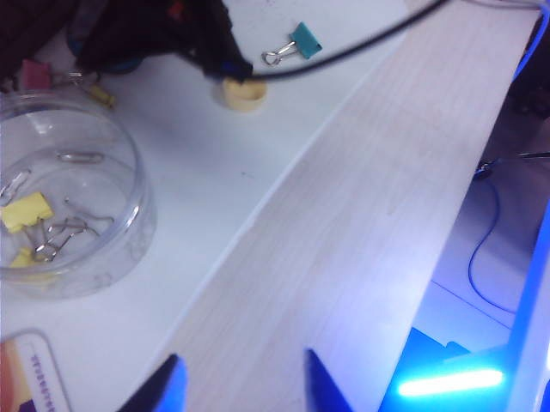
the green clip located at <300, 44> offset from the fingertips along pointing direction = 11.2 inches
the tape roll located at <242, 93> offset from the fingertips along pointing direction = 9.4 inches
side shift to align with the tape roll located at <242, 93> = left 0.9 inches
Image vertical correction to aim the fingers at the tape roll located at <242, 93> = up
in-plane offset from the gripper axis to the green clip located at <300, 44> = right 0.8 inches, up 1.6 inches
